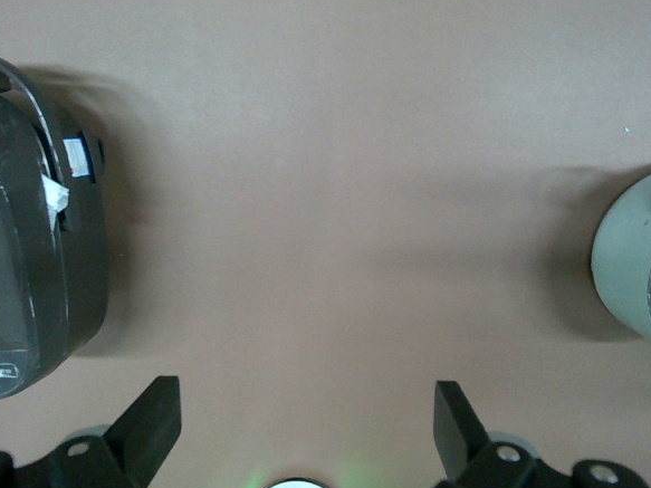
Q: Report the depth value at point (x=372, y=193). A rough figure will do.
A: The camera is 60 centimeters from point (x=372, y=193).
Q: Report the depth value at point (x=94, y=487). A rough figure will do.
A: The camera is 9 centimeters from point (x=94, y=487).
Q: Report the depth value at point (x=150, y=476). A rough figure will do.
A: The camera is 13 centimeters from point (x=150, y=476).
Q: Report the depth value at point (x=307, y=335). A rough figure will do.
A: The camera is 66 centimeters from point (x=307, y=335).
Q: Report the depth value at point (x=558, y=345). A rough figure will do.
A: The camera is 65 centimeters from point (x=558, y=345).
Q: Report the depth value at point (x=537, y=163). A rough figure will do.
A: The camera is 59 centimeters from point (x=537, y=163).
